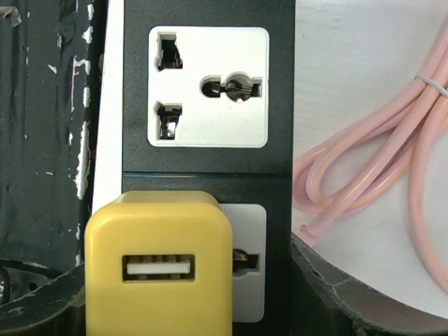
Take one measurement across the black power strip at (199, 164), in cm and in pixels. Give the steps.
Actual size ≈ 4.7 cm
Edges: (122, 163), (291, 166)
Size in the image = sqrt((291 - 122)^2 + (166 - 163)^2) = 169 px
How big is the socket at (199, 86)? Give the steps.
Actual size ≈ 3.3 cm
Edges: (148, 86), (268, 88)
Size in the image = sqrt((268 - 148)^2 + (88 - 86)^2) = 120 px
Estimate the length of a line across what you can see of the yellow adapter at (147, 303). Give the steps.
Actual size ≈ 2.6 cm
Edges: (86, 303), (231, 303)
Size in the image = 231 - 86 = 145 px
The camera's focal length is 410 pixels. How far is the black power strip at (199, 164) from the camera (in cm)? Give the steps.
Distance from the camera = focal length * actual size / size in the image = 410 * 4.7 / 169 = 11.4 cm
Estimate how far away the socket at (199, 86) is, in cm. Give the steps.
Distance from the camera = focal length * actual size / size in the image = 410 * 3.3 / 120 = 11.3 cm
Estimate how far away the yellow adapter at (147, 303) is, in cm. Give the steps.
Distance from the camera = focal length * actual size / size in the image = 410 * 2.6 / 145 = 7.4 cm
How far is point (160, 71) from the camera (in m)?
0.113
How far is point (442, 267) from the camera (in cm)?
21.9
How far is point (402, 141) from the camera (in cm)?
19.0
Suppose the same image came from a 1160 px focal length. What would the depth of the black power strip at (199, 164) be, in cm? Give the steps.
Distance from the camera = focal length * actual size / size in the image = 1160 * 4.7 / 169 = 32.3 cm
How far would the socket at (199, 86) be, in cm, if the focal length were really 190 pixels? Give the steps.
Distance from the camera = focal length * actual size / size in the image = 190 * 3.3 / 120 = 5.2 cm
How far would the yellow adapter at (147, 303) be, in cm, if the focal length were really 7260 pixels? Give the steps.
Distance from the camera = focal length * actual size / size in the image = 7260 * 2.6 / 145 = 130.2 cm
